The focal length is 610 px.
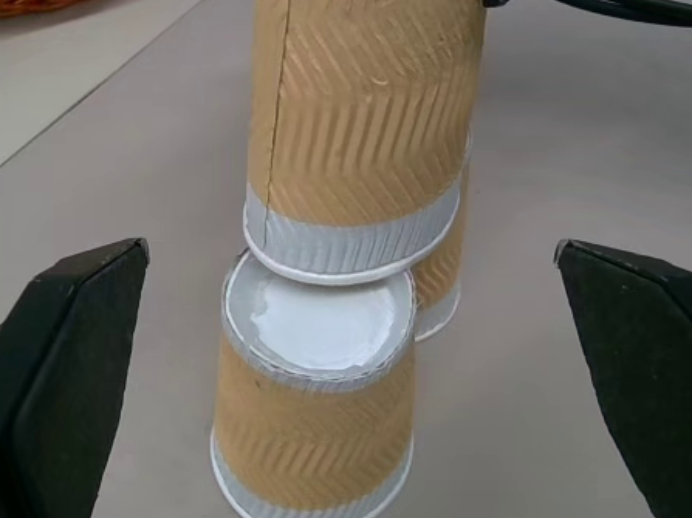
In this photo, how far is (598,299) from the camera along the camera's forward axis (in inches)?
3.56

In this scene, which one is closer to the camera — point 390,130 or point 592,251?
point 592,251

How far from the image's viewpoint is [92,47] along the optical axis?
36.8cm

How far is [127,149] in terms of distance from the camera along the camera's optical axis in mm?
307

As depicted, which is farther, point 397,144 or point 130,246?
point 397,144

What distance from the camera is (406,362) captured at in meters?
0.161

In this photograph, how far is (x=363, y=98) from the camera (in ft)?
0.403

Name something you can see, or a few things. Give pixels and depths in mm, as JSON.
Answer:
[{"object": "top cup", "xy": [367, 74], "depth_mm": 120}]

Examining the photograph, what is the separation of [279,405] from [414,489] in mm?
76

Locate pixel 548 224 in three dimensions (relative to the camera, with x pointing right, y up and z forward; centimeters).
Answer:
(9.3, 1.6, 28.9)

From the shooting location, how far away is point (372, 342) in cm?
14.9

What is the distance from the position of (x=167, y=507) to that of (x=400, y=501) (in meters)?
0.074

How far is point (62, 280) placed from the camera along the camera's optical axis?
0.074m

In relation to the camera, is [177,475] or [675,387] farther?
[177,475]

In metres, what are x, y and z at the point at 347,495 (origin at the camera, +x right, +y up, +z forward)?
(0.000, -0.067, 0.178)

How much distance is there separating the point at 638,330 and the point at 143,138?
283mm

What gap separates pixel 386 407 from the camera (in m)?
0.162

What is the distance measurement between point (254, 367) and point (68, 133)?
0.229 m
